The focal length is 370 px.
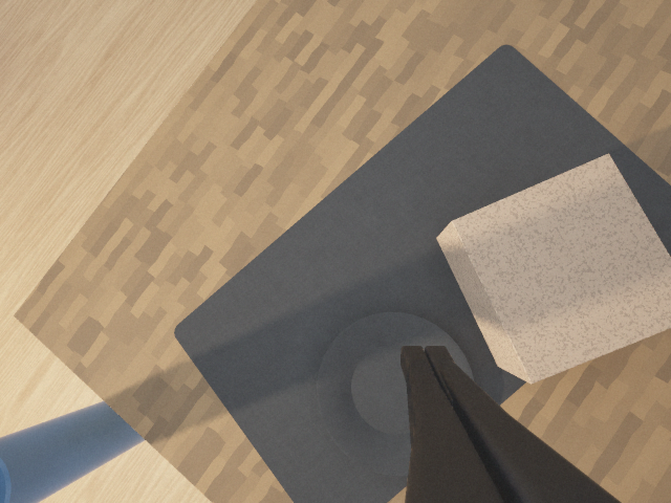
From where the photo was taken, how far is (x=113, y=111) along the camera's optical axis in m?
1.371

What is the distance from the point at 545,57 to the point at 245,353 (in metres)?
0.464

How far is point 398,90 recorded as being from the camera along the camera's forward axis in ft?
1.383

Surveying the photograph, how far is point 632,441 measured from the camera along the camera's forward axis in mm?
346

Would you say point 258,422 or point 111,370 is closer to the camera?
point 258,422

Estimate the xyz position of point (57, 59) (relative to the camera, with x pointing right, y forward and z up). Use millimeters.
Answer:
(-1085, 1434, 750)

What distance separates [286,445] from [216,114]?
384mm

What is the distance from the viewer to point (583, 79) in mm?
399

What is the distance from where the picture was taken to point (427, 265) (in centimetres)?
39.0

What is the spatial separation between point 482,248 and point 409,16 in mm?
306

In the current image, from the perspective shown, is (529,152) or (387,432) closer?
(387,432)

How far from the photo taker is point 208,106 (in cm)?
44.8

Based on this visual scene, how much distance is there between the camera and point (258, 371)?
39.5 cm

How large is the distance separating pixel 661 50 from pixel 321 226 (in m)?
0.409

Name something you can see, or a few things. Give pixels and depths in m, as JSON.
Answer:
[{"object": "box", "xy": [562, 271], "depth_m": 0.295}]

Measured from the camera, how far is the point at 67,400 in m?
1.235

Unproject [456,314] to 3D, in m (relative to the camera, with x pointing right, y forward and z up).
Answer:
(0.125, 0.380, -0.065)
